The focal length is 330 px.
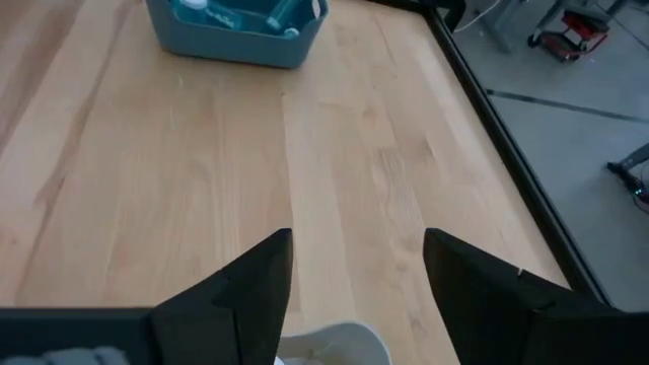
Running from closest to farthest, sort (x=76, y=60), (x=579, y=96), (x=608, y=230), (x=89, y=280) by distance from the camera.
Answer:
(x=89, y=280), (x=76, y=60), (x=608, y=230), (x=579, y=96)

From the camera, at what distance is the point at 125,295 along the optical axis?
0.752ft

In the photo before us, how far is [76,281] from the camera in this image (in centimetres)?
22.5

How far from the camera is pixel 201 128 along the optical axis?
1.092 ft

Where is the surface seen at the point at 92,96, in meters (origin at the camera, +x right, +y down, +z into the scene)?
(-0.228, -0.085, 0.317)

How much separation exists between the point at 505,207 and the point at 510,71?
2.74 metres

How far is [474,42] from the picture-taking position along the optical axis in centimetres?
275.5

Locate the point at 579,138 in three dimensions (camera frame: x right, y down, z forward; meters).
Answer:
(1.814, -0.327, 2.317)

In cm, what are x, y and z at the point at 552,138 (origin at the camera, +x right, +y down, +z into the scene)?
(154.1, -31.2, 221.0)

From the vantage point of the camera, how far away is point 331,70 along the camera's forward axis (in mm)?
454

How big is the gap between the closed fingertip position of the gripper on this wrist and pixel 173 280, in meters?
0.19

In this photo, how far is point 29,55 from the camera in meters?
0.32

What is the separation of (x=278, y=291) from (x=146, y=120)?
11.82 inches

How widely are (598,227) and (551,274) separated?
193.3cm

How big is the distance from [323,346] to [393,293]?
10.3cm

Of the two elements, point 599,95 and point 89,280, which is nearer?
point 89,280

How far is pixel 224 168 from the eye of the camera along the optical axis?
0.31 meters

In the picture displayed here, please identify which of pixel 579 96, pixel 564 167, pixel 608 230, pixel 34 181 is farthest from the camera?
pixel 579 96

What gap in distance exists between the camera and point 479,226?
363 millimetres

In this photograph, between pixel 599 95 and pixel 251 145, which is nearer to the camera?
pixel 251 145

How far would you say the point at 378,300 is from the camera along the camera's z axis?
280 mm

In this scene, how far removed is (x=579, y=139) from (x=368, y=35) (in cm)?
247.7

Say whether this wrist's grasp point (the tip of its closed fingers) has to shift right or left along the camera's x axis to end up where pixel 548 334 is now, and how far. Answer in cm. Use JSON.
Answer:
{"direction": "right", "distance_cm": 2.7}

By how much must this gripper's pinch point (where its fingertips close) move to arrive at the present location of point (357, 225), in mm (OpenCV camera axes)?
(20, 22, 209)

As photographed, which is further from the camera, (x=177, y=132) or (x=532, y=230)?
(x=532, y=230)

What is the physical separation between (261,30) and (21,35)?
0.854ft

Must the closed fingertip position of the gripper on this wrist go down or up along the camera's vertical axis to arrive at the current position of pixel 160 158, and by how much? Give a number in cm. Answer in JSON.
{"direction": "up", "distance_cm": 4.2}
